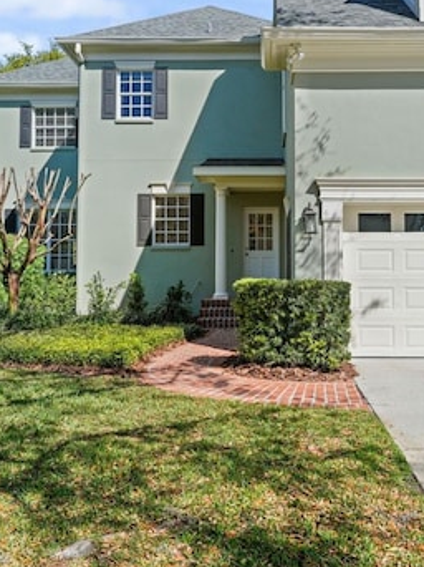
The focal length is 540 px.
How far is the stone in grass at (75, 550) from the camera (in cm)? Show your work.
Endpoints: (53, 558), (95, 544)
Actual span ≈ 21.6 cm
Apparent span = √((95 - 53)² + (558 - 544)²) = 44 px
Depth = focal length × actual span / apparent span = 540 × 21.6 / 44 = 265.1 cm
